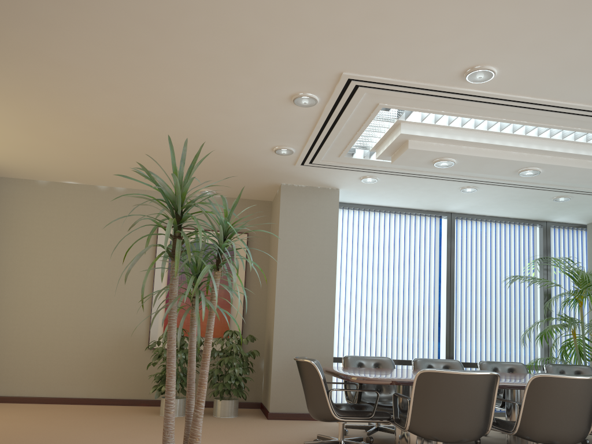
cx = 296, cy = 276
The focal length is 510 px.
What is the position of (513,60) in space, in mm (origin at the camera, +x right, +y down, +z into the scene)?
(1534, -1517, 3593)

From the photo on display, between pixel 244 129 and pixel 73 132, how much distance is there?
6.00 ft

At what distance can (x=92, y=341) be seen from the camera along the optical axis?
6993 mm

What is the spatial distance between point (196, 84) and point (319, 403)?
2858mm

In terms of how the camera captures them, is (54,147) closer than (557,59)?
No

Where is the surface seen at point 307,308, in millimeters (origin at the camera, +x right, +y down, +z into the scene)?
(146, 417, 6602)

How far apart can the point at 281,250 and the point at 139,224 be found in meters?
2.17

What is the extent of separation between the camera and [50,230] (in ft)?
23.2

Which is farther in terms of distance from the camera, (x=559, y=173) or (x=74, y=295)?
(x=74, y=295)

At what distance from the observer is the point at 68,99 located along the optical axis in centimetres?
452

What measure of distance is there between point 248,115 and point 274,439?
3.18 m

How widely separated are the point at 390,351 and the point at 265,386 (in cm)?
193

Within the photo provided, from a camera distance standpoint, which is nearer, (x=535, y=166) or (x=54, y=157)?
(x=535, y=166)

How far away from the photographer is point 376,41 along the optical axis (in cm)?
344

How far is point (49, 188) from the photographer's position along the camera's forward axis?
7.12 metres

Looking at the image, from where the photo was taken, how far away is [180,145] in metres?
5.54

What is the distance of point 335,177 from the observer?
636cm

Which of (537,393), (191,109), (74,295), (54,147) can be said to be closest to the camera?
(537,393)

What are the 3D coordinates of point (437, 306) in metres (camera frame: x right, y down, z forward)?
(2.14, 0.45, 7.73)

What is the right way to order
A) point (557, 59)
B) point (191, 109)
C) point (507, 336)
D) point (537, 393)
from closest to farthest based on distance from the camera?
1. point (557, 59)
2. point (537, 393)
3. point (191, 109)
4. point (507, 336)

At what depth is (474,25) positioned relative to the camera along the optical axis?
321 centimetres

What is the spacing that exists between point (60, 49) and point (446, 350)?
20.2ft

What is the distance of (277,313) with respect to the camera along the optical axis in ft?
21.4
